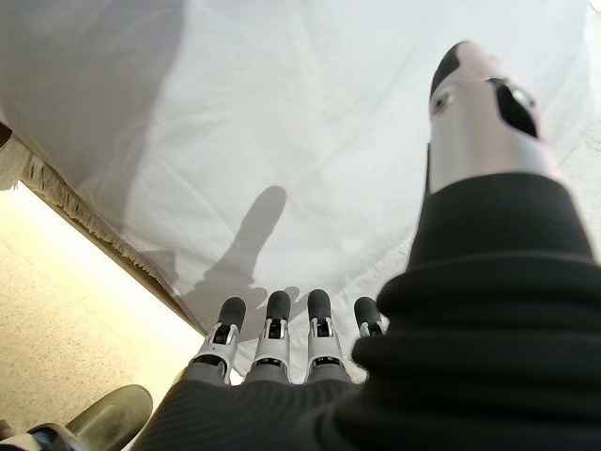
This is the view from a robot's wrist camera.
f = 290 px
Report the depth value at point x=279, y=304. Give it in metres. The distance between the lens and point x=279, y=304 is 0.150 metres.
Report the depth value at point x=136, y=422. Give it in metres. The distance between the lens and point x=136, y=422 is 0.379 metres.
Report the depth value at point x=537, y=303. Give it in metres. The distance between the lens and point x=537, y=303 is 0.047 metres.
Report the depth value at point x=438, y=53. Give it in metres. The distance between the lens and point x=438, y=53 is 0.183 metres.
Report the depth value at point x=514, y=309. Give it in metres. The distance between the lens and point x=514, y=309 is 0.048 metres.
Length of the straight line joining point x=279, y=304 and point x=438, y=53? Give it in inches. The distance separating point x=279, y=304 and point x=438, y=53 is roughly 7.2 inches.
